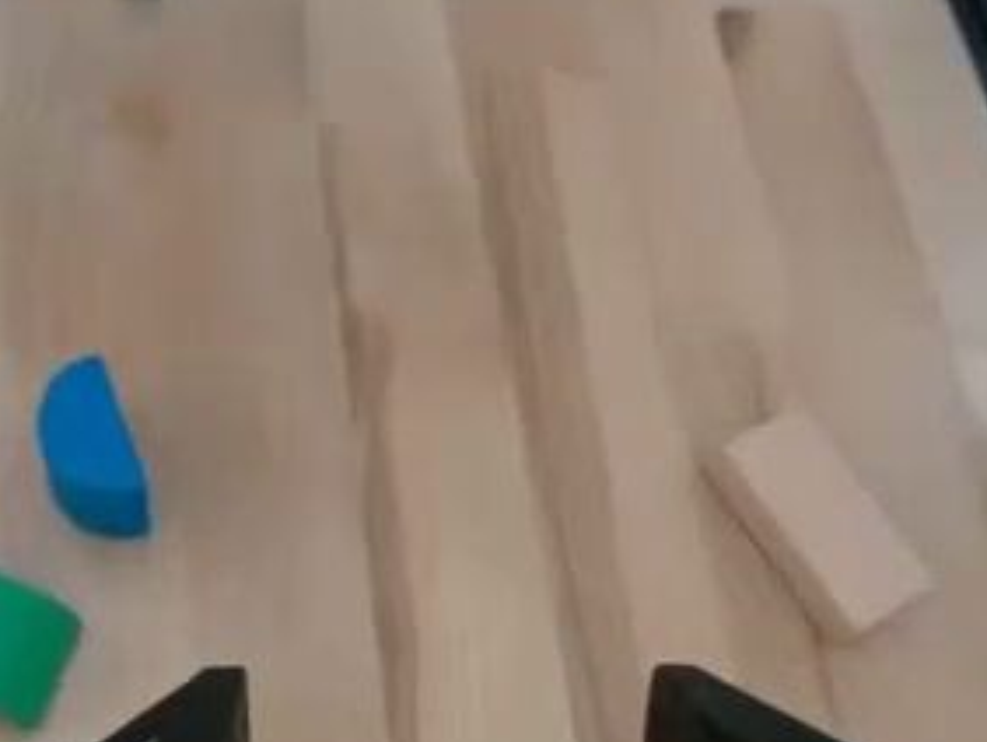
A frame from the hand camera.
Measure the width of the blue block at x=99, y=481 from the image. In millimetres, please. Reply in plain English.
In reality, the blue block at x=99, y=481 is 20 mm wide.
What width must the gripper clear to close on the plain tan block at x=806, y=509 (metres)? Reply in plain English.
To grasp the plain tan block at x=806, y=509, the gripper must open about 0.031 m.
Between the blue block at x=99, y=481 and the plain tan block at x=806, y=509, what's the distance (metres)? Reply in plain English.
The actual distance between the blue block at x=99, y=481 and the plain tan block at x=806, y=509 is close to 0.183 m.
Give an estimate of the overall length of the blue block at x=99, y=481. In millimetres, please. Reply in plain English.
The object referred to as the blue block at x=99, y=481 is roughly 42 mm long.
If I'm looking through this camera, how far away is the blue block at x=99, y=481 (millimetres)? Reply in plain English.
In this image, the depth of the blue block at x=99, y=481 is roughly 265 mm.
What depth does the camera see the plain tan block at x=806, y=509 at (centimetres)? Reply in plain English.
From where the picture was taken, the plain tan block at x=806, y=509 is about 29.9 cm away.
